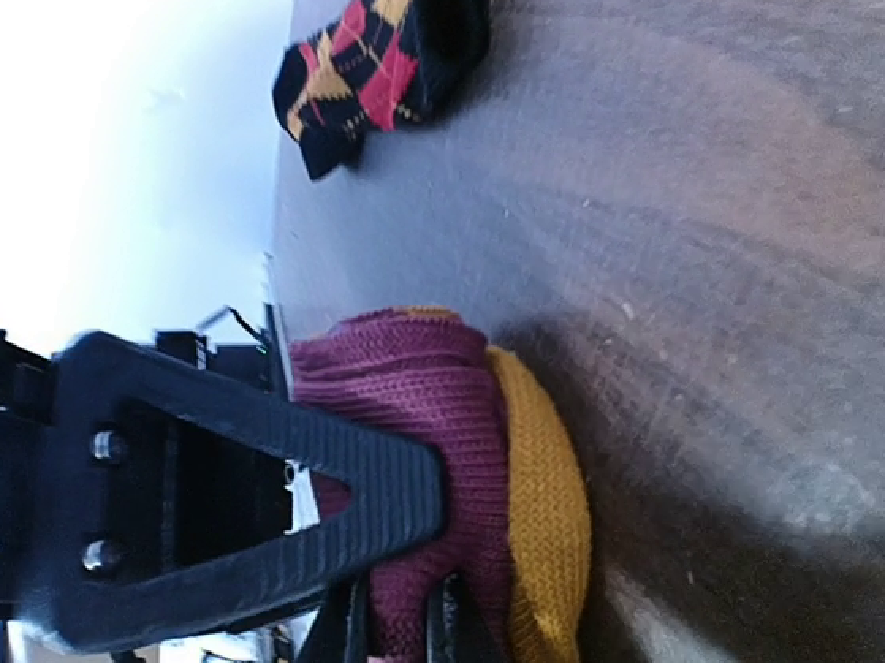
1. Before grasping the argyle sock @ <420, 16>, what lateral and vertical alignment move is needed in centimetres?
The lateral and vertical move bringing the gripper in line with the argyle sock @ <420, 16> is 0.5 centimeters to the right and 10.2 centimeters up.
2. Forward distance along the gripper's axis, fingertips to the argyle sock @ <420, 16> in centimetres?
The approach-axis offset between the TCP and the argyle sock @ <420, 16> is 6.6 centimeters.
